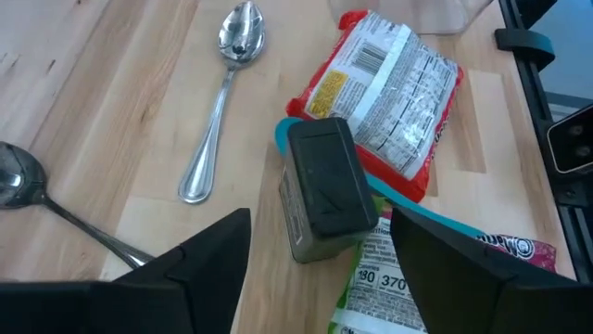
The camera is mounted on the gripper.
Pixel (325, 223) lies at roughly 0.126 metres from the camera.
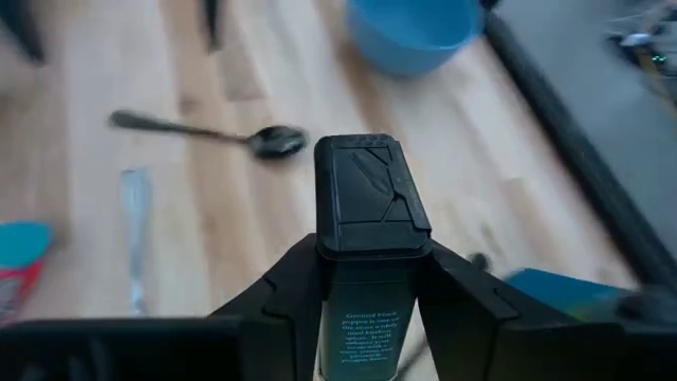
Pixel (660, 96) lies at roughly 2.164 metres from the camera.
